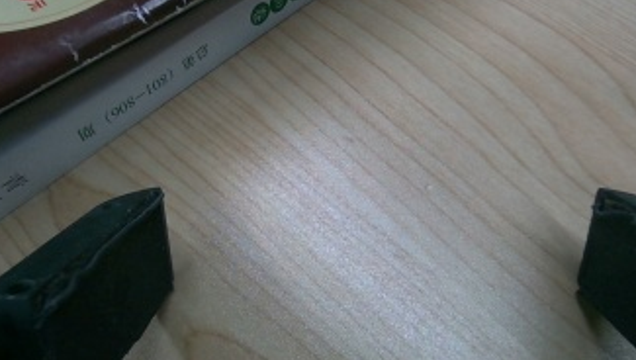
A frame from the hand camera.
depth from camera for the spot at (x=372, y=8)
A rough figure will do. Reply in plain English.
Seen from the camera, the spot at (x=372, y=8) lies at a depth of 0.13 meters.
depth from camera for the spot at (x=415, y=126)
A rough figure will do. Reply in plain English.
Seen from the camera, the spot at (x=415, y=126) lies at a depth of 0.11 meters.
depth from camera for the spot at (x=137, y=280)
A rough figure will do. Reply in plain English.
Seen from the camera, the spot at (x=137, y=280) lies at a depth of 0.07 meters.
